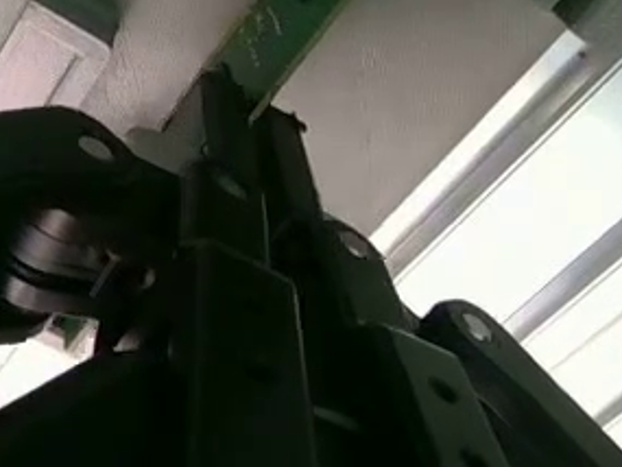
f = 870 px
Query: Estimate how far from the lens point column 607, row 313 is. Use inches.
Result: 9.0 inches, roughly.
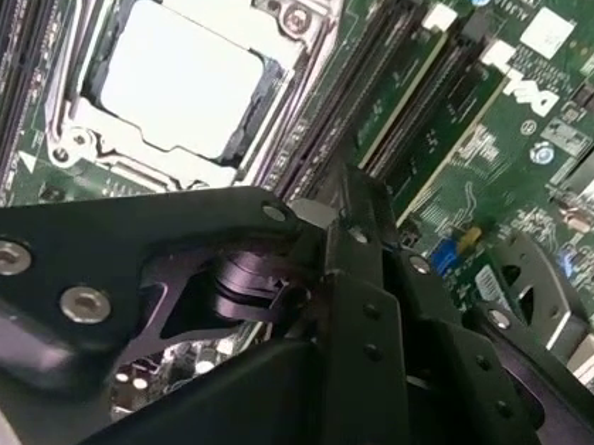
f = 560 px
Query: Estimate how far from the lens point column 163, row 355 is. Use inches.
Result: 9.9 inches, roughly.
